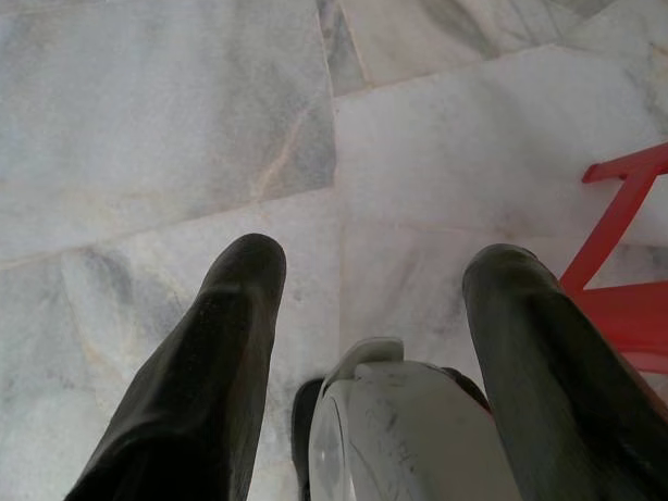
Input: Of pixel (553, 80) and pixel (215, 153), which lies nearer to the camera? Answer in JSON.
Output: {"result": "pixel (215, 153)"}
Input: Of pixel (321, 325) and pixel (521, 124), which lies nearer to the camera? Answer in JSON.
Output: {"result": "pixel (321, 325)"}
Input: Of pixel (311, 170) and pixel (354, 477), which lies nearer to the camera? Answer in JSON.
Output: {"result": "pixel (354, 477)"}
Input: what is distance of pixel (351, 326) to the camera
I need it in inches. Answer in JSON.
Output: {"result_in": 23.0}
